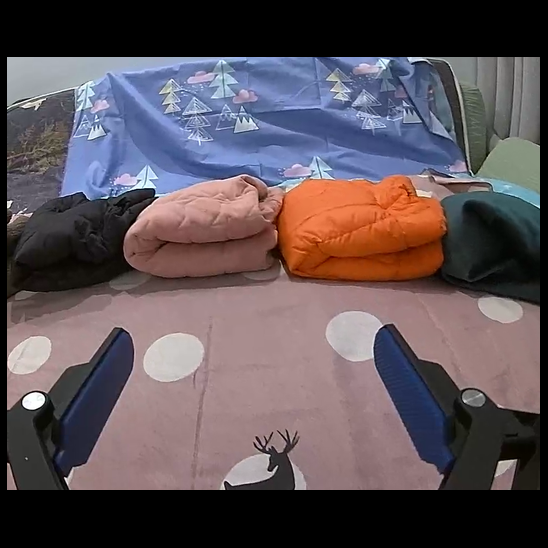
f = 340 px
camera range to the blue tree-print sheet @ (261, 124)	106.4 cm
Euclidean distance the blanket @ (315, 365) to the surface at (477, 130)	128.3 cm
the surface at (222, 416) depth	29.3 cm
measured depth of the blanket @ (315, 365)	33.3 cm
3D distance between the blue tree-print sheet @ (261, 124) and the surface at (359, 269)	81.6 cm
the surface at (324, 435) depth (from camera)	26.7 cm
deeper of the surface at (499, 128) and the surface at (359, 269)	The surface at (499, 128)
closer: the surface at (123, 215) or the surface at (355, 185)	The surface at (123, 215)
